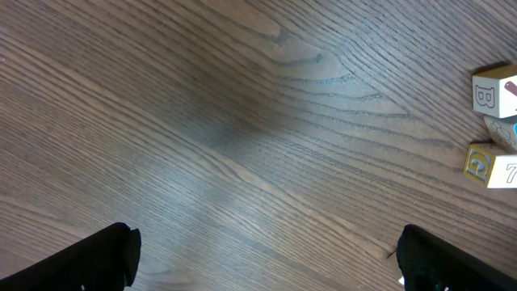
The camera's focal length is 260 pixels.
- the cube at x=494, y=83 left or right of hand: Right
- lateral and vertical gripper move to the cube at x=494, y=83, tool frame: Right: 17.5 centimeters and up: 2.9 centimeters
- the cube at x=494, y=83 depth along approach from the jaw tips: 12.4 centimeters
